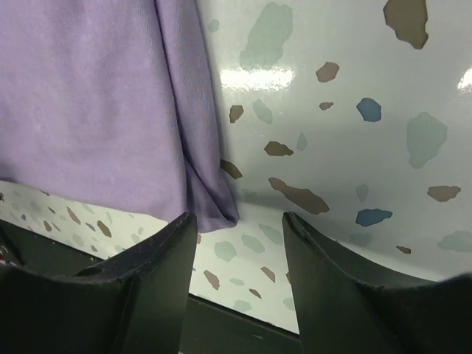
100 mm forward along the gripper axis — would that still leave it short of the cloth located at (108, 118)? (yes/no)
no
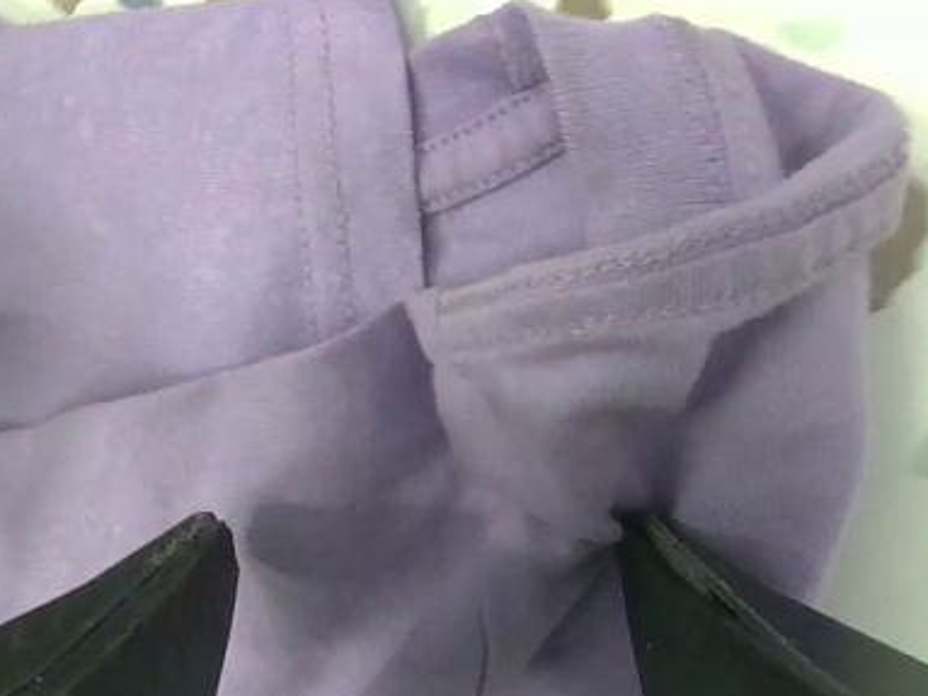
30 mm forward along the gripper axis — would that still leave it short of the cloth located at (480, 292)? (yes/no)
no
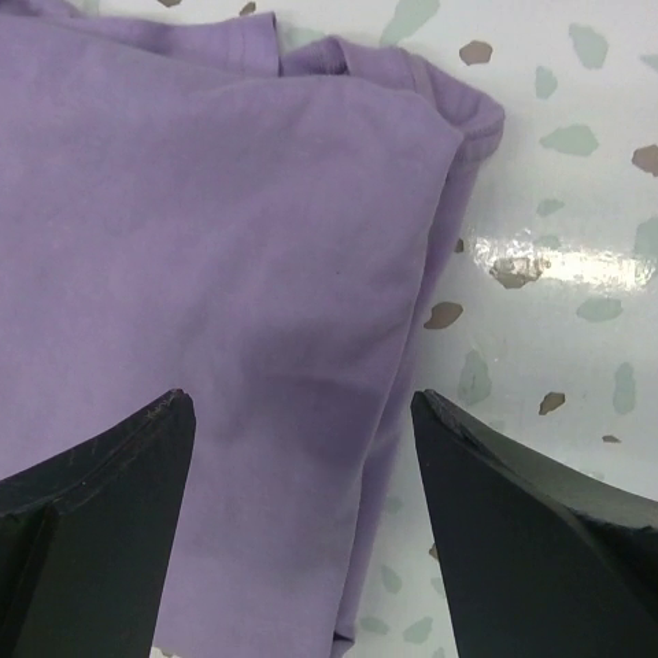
96 mm forward along the gripper axis — would that still leave it short of the cloth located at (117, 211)? (yes/no)
no
